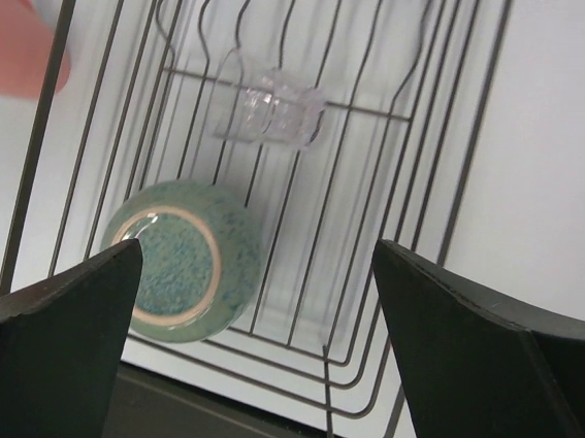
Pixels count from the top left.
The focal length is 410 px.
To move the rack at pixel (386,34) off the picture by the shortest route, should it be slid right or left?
right
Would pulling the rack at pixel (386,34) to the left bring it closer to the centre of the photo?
yes
